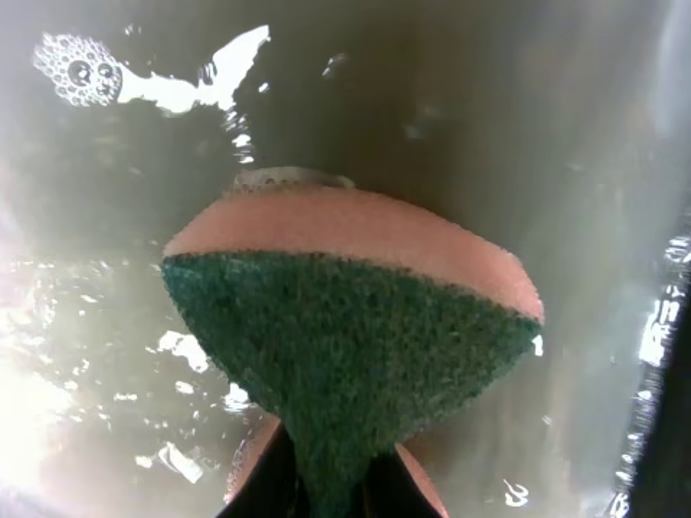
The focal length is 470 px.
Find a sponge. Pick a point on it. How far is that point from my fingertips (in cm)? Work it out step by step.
Where the fingertips would meet: pixel (327, 428), depth ≈ 9.5 cm
Sponge: pixel (356, 310), depth ≈ 6.3 cm
Forward = object depth - fingertip depth = 6.3 - 9.5 = -3.2 cm
Right of the fingertips ≈ 0.4 cm
Down from the fingertips ≈ -2.8 cm
Total distance = √(forward² + right² + down²) = √((-3.2)² + 0.4² + (-2.8)²) = 4.3 cm
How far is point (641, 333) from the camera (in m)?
0.098
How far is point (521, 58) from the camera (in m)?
0.076
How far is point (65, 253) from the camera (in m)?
0.091
